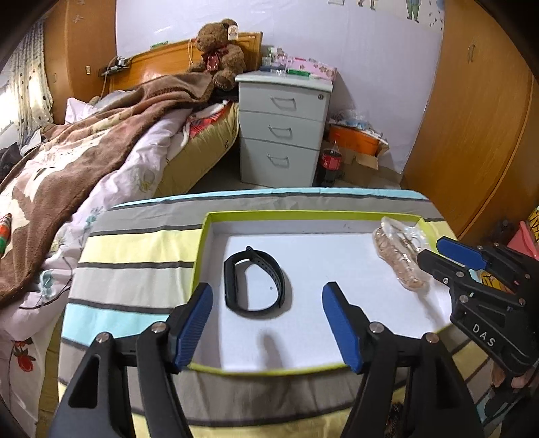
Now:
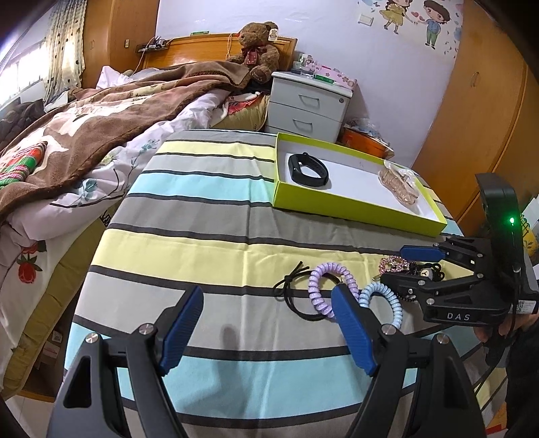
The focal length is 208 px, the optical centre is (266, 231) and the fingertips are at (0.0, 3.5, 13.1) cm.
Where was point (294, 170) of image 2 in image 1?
[228, 293]
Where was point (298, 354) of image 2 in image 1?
out of view
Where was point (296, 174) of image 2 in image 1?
[230, 302]
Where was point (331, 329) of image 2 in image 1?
out of view
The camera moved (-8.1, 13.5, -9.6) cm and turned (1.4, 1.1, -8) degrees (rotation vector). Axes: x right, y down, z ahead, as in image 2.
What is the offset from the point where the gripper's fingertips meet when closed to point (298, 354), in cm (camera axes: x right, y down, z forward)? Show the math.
Match in image 1: out of view, so can't triangulate
Estimated depth ≈ 13.1 cm
Right of the camera ≈ 2.3 cm
Down from the camera ≈ 8.9 cm
Offset = (right, down, depth) - fingertips = (2.3, 8.9, 13.1) - (0.0, 3.5, 13.1) = (2.3, 5.4, 0.0) cm
Between the fingers? no
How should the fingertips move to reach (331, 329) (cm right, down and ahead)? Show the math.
Match in image 1: out of view, so can't triangulate
Estimated depth ≈ 14.8 cm
Right of the camera ≈ 5.2 cm
Down from the camera ≈ 7.8 cm
Offset = (right, down, depth) - fingertips = (5.2, 7.8, 14.8) - (0.0, 3.5, 13.1) = (5.2, 4.3, 1.7) cm
Between the fingers? no
